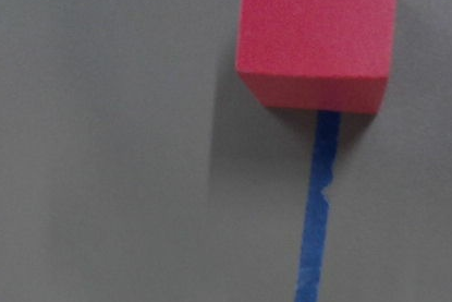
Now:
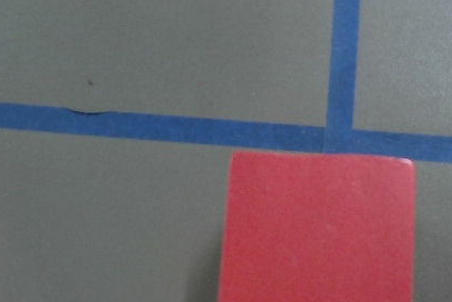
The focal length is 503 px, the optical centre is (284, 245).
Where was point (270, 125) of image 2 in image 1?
out of view
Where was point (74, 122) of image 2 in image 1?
out of view
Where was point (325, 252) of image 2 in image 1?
[324, 1]
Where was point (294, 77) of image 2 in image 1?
out of view
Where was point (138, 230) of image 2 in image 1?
[177, 22]
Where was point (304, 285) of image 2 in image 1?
[306, 29]
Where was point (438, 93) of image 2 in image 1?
out of view
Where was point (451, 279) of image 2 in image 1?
[446, 63]
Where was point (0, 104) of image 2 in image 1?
out of view
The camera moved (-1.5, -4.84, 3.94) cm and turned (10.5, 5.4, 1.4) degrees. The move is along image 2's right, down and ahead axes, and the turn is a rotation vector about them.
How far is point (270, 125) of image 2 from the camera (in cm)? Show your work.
In image 1: out of view, so can't triangulate
Depth by eye: about 18.7 cm
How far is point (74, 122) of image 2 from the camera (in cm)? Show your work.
In image 1: out of view, so can't triangulate
Depth by eye: about 19.0 cm
